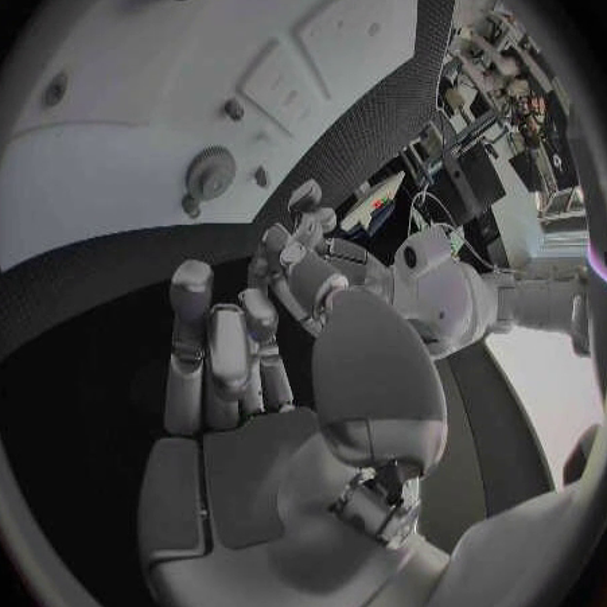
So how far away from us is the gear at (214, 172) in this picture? Approximately 16.1 centimetres
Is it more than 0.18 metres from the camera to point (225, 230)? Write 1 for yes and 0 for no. 1
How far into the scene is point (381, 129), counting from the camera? Approximately 32.0 centimetres
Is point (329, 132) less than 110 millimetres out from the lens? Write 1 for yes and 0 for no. 0
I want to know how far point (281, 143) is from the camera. Approximately 21.1 centimetres
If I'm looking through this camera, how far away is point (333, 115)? Approximately 21.2 centimetres
